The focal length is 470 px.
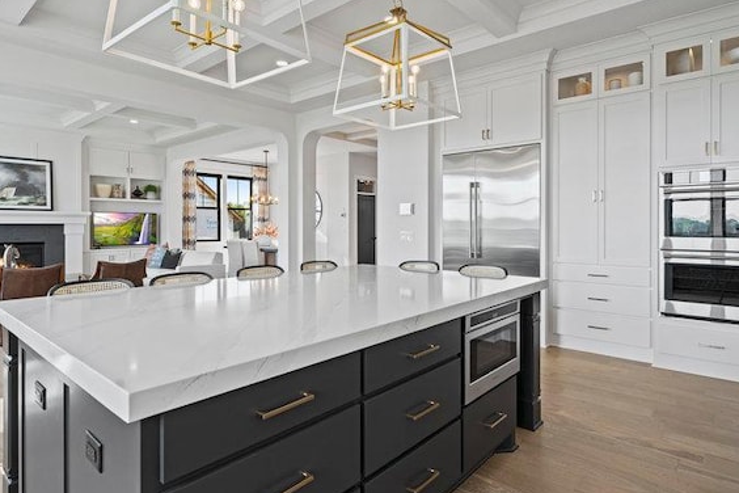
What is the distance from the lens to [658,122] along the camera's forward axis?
3738 mm

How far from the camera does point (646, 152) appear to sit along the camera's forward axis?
384cm

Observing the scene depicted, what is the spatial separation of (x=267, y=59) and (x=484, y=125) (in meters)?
2.32

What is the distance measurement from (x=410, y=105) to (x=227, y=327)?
1989 mm

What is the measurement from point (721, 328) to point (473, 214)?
2.28m

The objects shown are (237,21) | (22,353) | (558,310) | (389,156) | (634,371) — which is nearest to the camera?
(22,353)

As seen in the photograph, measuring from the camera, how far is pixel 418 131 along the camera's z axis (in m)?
5.19

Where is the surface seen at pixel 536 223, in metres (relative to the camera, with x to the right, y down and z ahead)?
(1.60, -0.22, 4.42)

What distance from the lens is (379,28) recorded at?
249cm

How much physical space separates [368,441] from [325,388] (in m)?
0.30

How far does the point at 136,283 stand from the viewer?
6041mm

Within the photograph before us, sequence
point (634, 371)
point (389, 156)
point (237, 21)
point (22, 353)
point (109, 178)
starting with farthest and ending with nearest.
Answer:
point (109, 178), point (389, 156), point (634, 371), point (237, 21), point (22, 353)

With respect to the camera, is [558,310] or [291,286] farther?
[558,310]

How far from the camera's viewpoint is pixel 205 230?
10.5m

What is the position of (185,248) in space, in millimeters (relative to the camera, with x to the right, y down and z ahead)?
(-3768, 33, 9773)

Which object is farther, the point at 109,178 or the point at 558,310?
the point at 109,178

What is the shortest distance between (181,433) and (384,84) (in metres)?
2.32

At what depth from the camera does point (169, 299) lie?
2.01 m

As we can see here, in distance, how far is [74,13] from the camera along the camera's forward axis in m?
3.75

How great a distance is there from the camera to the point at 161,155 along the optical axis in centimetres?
897

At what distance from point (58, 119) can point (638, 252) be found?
806cm

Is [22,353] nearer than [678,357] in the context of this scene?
Yes

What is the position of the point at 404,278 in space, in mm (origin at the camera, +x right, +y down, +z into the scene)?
(212, 192, 2829)
